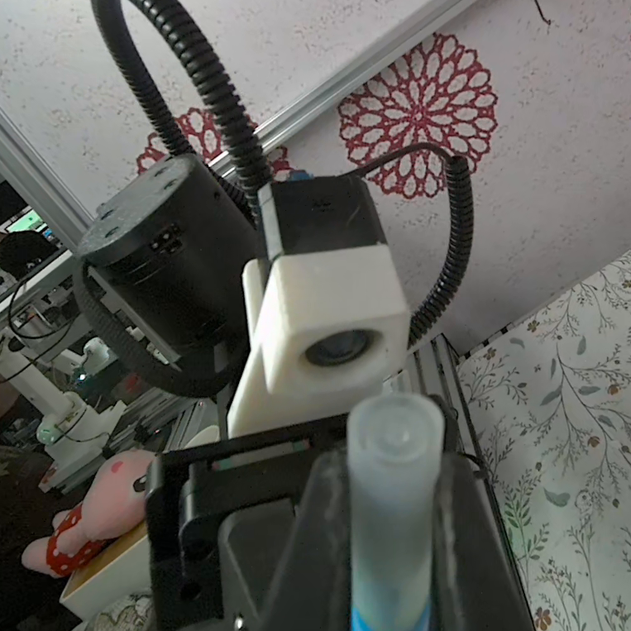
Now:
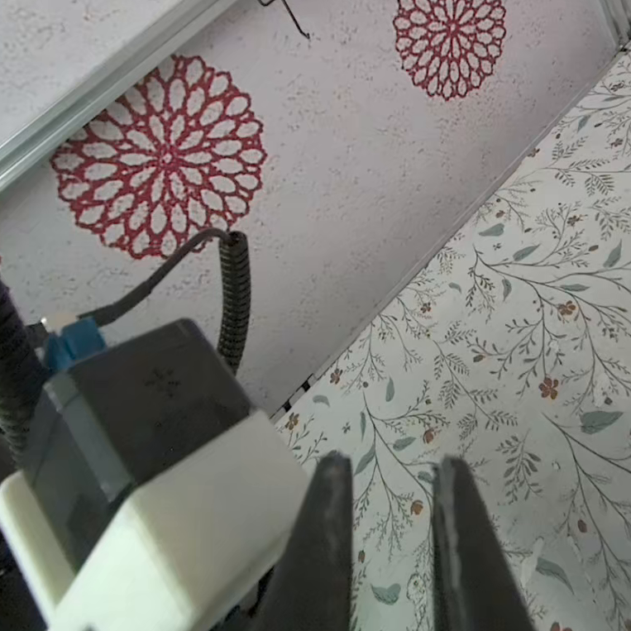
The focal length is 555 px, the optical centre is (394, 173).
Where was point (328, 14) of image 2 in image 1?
[569, 4]
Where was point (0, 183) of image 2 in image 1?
[304, 119]
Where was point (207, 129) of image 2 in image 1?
[451, 96]
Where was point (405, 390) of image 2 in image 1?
[597, 349]
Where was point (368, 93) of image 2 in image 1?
[598, 79]
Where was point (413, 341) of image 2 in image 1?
[610, 309]
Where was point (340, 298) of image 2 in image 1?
[545, 263]
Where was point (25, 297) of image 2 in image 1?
hidden
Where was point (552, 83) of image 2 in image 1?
out of view
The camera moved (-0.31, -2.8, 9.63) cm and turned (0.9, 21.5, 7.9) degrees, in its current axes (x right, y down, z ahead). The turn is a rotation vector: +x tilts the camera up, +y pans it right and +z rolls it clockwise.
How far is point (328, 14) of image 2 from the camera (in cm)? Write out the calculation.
Match in image 1: (569, 4)
Lens distortion: small, but non-square pixels can throw off triangulation
Depth by eye ≈ 63.2 cm
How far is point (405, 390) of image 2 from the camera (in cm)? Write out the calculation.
Match in image 1: (597, 349)
Lens distortion: small, but non-square pixels can throw off triangulation
Depth by eye ≈ 54.7 cm
